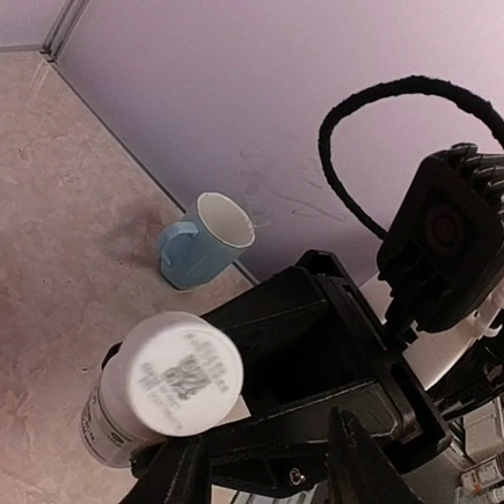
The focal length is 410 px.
- If this photo were rotated 180 degrees, which would then sit nearer the bottom edge, the round white cap at (185, 367) or the pale blue mug at (211, 236)?
Options: the round white cap | the pale blue mug
- the pale blue mug
- Would the lens need a longer focus distance for the round white cap at (185, 367) than for the pale blue mug at (211, 236)?
Options: yes | no
- no
